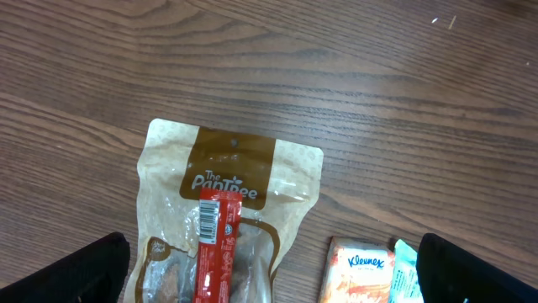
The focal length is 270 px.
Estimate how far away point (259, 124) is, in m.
0.245
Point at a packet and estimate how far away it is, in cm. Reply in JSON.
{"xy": [359, 268], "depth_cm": 22.3}
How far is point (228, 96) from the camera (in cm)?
24.4
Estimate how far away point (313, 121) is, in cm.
24.6
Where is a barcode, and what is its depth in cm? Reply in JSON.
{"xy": [208, 205], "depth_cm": 21.2}
